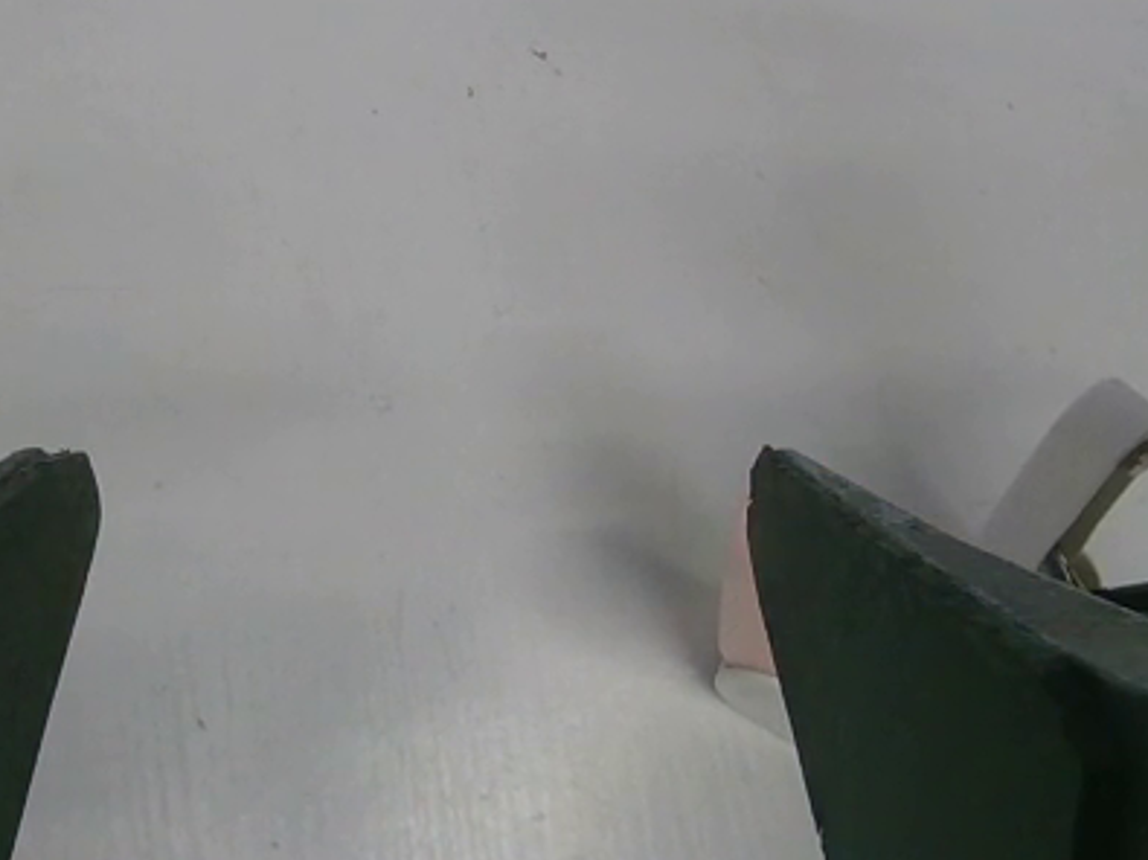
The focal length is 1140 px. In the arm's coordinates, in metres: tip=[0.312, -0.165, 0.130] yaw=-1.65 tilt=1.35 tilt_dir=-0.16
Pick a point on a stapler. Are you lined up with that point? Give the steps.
Stapler: pixel (1094, 460)
Going straight down, the gripper lands at: (260, 638)
Offset right in the image ≈ 0.168 m
Offset up in the image ≈ 0.036 m
Image right, in the arm's axes = (cos(yaw), sin(yaw)) = (cos(-1.65), sin(-1.65)) = (-0.079, -0.997)
Image up, in the arm's axes = (-sin(yaw), cos(yaw)) = (0.997, -0.079)
Move = offset right * image right + offset up * image up = 0.168 * (-0.079, -0.997) + 0.036 * (0.997, -0.079) = (0.023, -0.170) m
Target = tip + move = (0.312, -0.165) + (0.023, -0.170) = (0.335, -0.335) m
Length of the move = sqrt(0.023^2 + (-0.170)^2) = 0.172 m
Lined up (within 0.02 m)? 0.172 >= 0.02, so no
